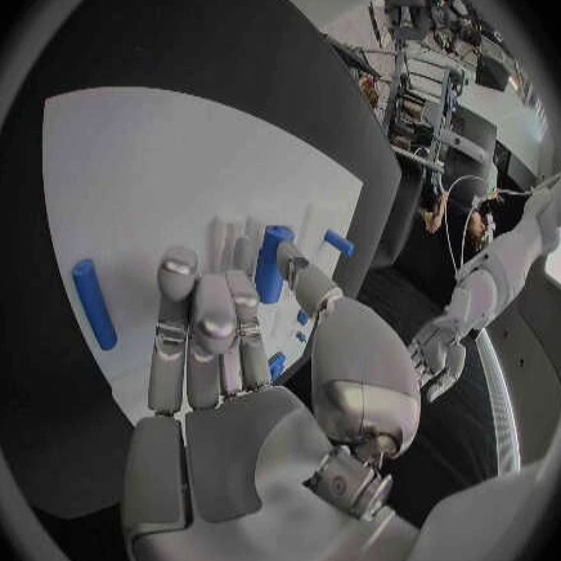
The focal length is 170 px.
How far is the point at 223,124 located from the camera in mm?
97

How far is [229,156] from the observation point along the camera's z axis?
11.1 centimetres

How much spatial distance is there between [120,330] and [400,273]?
11.176 feet

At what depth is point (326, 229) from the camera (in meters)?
0.246

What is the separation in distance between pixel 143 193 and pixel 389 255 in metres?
1.568

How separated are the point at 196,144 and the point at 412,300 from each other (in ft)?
10.020

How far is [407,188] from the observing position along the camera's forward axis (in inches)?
40.89

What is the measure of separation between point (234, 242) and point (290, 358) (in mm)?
321

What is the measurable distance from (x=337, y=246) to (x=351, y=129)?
0.141 m

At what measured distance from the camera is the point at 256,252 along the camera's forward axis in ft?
0.556

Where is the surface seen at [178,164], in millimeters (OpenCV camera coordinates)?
(-64, -60, 89)

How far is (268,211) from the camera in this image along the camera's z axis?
159 millimetres

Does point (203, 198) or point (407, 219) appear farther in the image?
point (407, 219)

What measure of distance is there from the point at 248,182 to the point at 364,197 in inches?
11.52

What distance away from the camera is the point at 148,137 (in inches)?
2.73

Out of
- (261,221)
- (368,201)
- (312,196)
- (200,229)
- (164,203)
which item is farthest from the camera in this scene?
(368,201)

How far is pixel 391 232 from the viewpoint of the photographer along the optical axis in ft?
3.988

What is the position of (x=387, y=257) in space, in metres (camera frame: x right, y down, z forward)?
(0.903, -0.157, 1.295)

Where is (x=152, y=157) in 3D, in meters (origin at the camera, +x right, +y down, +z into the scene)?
(-0.076, -0.060, 0.076)

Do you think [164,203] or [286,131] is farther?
[286,131]

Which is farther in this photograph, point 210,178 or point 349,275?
point 349,275

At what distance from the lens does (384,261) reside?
4.267 ft

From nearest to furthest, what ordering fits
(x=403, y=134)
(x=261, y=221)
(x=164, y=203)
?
(x=164, y=203) < (x=261, y=221) < (x=403, y=134)
